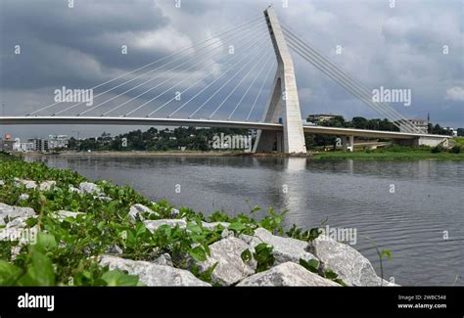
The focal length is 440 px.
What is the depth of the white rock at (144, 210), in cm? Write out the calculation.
Edge pixels: (128, 214), (158, 214)
Actual size ≈ 38.4 cm
Size in the image = 158 − 128 = 30 px
Distance from the camera = focal length × actual size / size in the image = 440 × 38.4 / 30 = 563.2 cm
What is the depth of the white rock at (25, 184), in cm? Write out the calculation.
Edge pixels: (15, 181), (37, 185)
Actual size ≈ 38.1 cm
Size in the image = √((37 − 15)² + (185 − 181)²) = 22 px
Distance from the camera = focal length × actual size / size in the image = 440 × 38.1 / 22 = 762.0 cm
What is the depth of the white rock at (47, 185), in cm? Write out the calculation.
Edge pixels: (39, 184), (56, 184)
Actual size ≈ 30.1 cm
Size in the image = 56 − 39 = 17 px
Distance from the camera = focal length × actual size / size in the image = 440 × 30.1 / 17 = 779.1 cm
